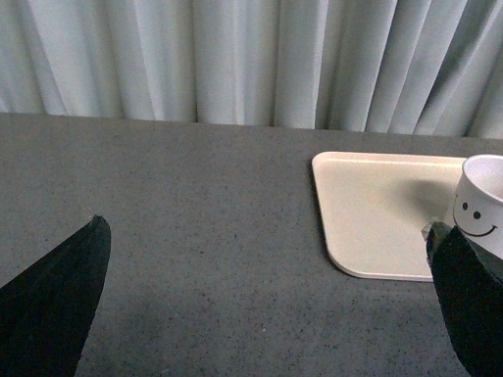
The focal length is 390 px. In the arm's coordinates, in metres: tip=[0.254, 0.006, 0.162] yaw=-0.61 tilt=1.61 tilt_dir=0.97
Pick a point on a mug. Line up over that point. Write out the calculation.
Mug: at (497, 205)
Where the gripper would land: below the picture
Error right in the picture ≈ 0.231 m
Error up in the picture ≈ 0.202 m
Picture right, in the arm's axes = (cos(yaw), sin(yaw)) = (cos(-0.61), sin(-0.61)) = (0.820, -0.573)
Picture up, in the arm's axes = (-sin(yaw), cos(yaw)) = (0.573, 0.820)
Move = error right × picture right + error up × picture up = 0.231 × (0.820, -0.573) + 0.202 × (0.573, 0.820) = (0.305, 0.033) m
New position = tip + move = (0.254, 0.006) + (0.305, 0.033) = (0.559, 0.039) m
Distance to move = √(0.305² + 0.033²) = 0.307 m
Lined up before moving (within 0.02 m)? 0.307 ≥ 0.02, so no
